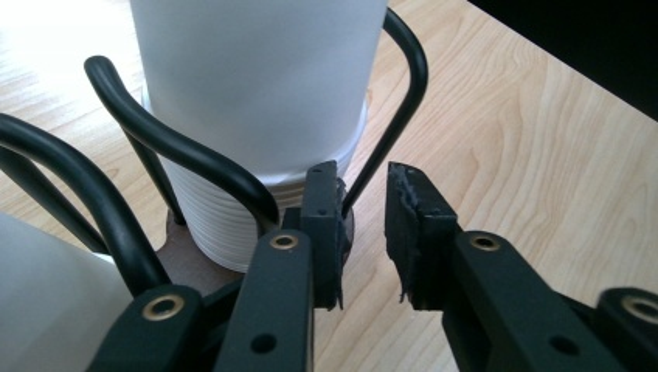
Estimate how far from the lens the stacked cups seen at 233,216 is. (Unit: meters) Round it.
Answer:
Approx. 0.12 m.
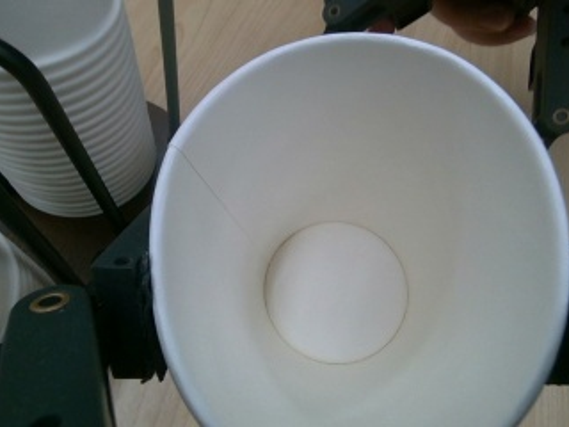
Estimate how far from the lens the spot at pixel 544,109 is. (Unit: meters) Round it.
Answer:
Approx. 0.13 m.
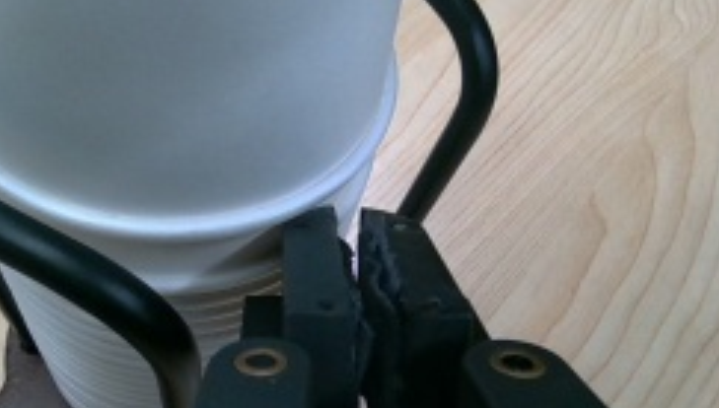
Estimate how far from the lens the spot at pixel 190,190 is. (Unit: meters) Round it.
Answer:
Approx. 0.08 m.
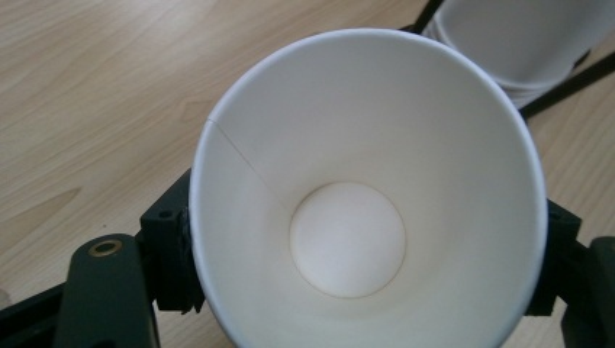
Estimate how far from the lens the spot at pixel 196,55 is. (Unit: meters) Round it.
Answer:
Approx. 0.20 m.
